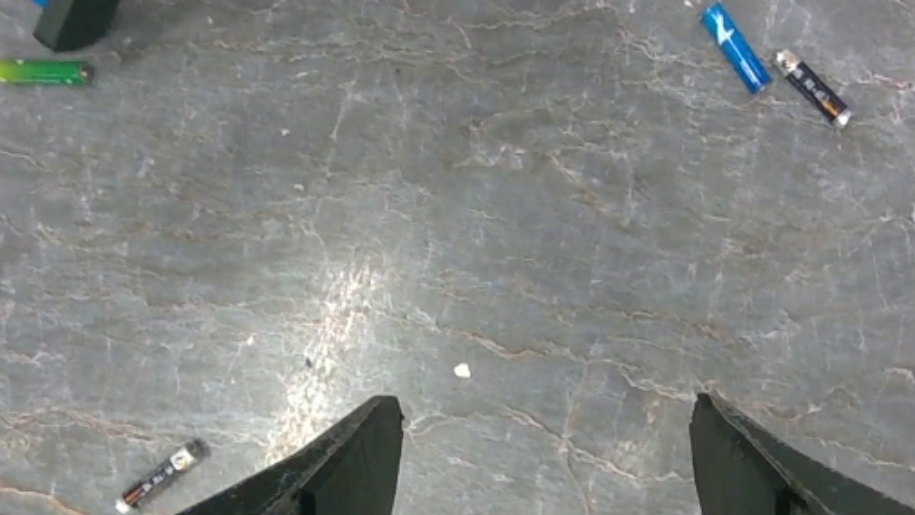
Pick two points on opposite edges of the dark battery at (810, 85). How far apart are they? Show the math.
Actual span: about 4.2 cm
Edge pixels: (778, 53), (847, 122)
Span in pixels = sqrt((847 - 778)^2 + (122 - 53)^2) = 98 px
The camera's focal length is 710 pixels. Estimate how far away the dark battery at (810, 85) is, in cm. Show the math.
Depth = focal length * actual span / span in pixels = 710 * 4.2 / 98 = 30.4 cm
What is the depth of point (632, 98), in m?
0.316
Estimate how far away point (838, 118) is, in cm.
30.5
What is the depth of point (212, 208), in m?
0.323
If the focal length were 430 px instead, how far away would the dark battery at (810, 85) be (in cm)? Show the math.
Depth = focal length * actual span / span in pixels = 430 * 4.2 / 98 = 18.4 cm
